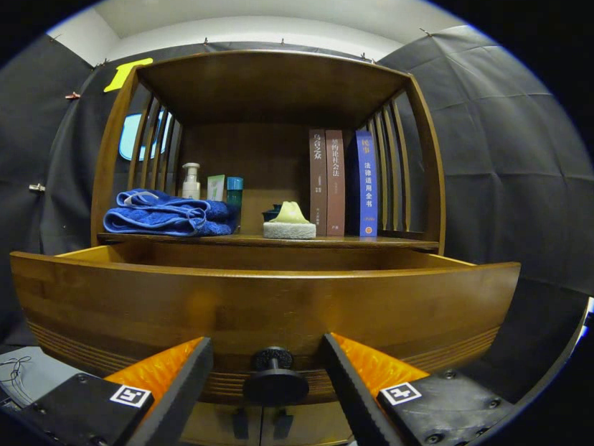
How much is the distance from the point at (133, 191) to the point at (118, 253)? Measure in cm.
Approx. 11.7 cm.
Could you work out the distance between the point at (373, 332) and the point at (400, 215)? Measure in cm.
Approx. 39.8 cm.
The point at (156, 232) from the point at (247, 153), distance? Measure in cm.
Approx. 44.2 cm.
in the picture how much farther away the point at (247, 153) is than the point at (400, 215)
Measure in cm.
Approx. 15.4 cm.
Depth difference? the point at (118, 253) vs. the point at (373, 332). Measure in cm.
Approx. 12.9 cm.
